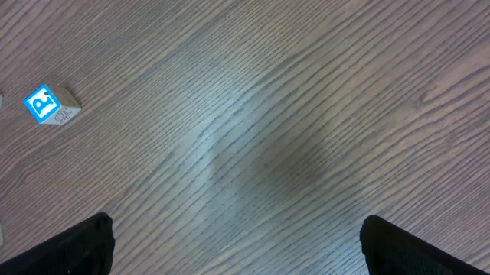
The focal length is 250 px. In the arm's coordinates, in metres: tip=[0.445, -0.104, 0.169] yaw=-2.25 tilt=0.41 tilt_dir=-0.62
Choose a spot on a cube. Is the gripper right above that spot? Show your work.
Cube: at (51, 104)
Where the gripper would land: (247, 165)
Error right in the picture ≈ -0.199 m
Error up in the picture ≈ 0.063 m
Picture right, in the arm's axes = (cos(yaw), sin(yaw)) = (cos(-2.25), sin(-2.25)) = (-0.628, -0.778)
Picture up, in the arm's axes = (-sin(yaw), cos(yaw)) = (0.778, -0.628)
Move = error right × picture right + error up × picture up = -0.199 × (-0.628, -0.778) + 0.063 × (0.778, -0.628) = (0.174, 0.115) m
New position = tip + move = (0.445, -0.104) + (0.174, 0.115) = (0.619, 0.011) m
Distance to move = √(0.174² + 0.115²) = 0.209 m
Lined up (within 0.02 m)? 0.209 ≥ 0.02, so no
